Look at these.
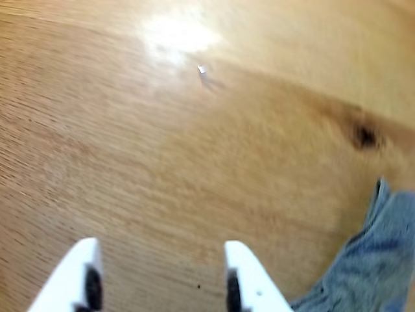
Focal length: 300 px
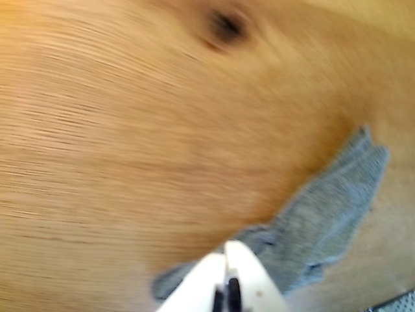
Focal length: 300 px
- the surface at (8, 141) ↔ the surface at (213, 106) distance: 13 cm.
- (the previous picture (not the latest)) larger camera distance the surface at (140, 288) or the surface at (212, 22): The surface at (212, 22).
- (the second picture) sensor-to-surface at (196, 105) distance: 18 cm.
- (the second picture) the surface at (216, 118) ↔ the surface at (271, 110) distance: 4 cm.
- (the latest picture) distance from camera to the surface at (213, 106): 18 cm.
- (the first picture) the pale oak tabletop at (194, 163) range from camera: 18 cm.
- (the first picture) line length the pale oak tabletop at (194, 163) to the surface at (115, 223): 6 cm.
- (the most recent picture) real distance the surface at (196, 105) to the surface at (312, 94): 9 cm.
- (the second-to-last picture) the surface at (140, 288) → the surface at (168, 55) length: 15 cm.
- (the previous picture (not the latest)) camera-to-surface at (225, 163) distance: 18 cm.
